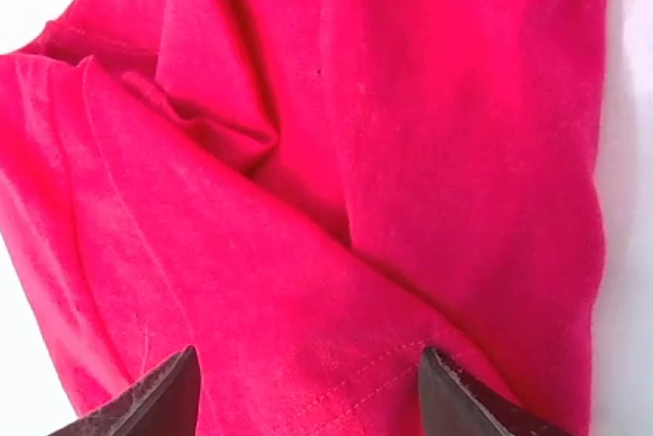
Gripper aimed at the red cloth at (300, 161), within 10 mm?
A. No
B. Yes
A

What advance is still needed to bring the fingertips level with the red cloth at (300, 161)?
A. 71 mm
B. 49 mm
B

